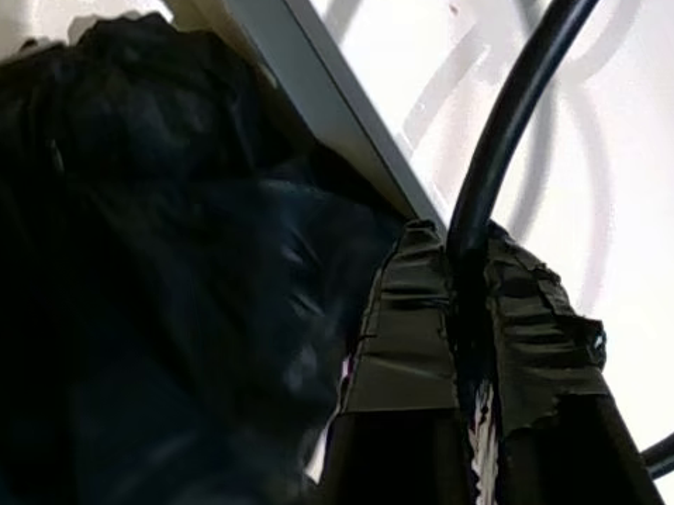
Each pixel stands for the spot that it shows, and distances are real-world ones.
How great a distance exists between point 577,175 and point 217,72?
0.282ft

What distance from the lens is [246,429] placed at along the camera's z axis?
22.4 centimetres

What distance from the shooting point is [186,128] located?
0.210 meters

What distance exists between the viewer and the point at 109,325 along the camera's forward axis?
0.686 feet

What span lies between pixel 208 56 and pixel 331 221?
0.160 ft

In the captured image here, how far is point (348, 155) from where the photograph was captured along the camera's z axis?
0.215m

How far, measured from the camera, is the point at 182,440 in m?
0.217

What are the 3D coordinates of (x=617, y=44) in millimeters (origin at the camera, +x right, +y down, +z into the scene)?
(60, -44, 195)

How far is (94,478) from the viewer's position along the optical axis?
0.692 feet

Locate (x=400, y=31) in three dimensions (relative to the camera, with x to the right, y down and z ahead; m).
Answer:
(0.012, -0.043, 0.179)

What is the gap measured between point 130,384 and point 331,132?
0.245 ft

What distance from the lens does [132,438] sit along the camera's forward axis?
212 millimetres

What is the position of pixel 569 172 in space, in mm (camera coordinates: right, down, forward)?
(51, -17, 198)

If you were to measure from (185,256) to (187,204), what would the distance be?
0.012 m

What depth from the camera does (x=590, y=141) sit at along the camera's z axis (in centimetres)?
19.7

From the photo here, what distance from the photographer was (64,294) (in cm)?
20.8
